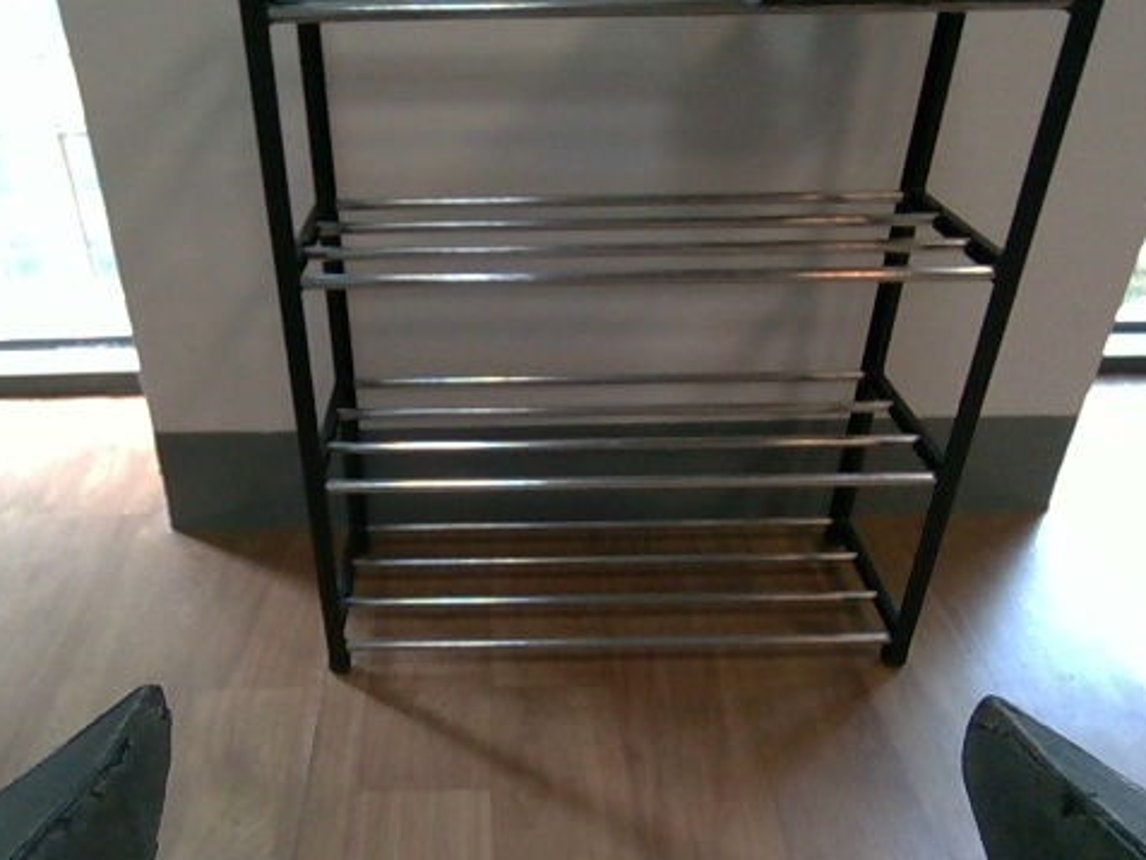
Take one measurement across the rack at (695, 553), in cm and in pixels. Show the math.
Actual size ≈ 51.7 cm
Edge pixels: (277, 295), (1017, 295)
Size in pixels = 1017 − 277 = 740 px
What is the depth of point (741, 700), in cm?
81.0
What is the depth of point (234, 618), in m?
0.905
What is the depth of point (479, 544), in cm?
102.0
